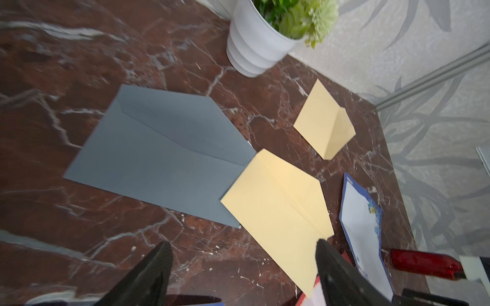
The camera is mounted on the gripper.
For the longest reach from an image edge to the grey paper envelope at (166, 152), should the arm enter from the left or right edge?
Right.

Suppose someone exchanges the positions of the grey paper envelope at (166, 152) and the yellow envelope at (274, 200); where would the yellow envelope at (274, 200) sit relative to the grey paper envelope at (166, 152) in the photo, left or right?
Left.

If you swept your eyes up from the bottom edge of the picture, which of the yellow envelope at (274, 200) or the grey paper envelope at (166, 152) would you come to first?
The yellow envelope.

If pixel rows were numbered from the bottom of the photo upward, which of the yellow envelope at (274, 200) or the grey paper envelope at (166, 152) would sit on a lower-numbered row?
The yellow envelope.

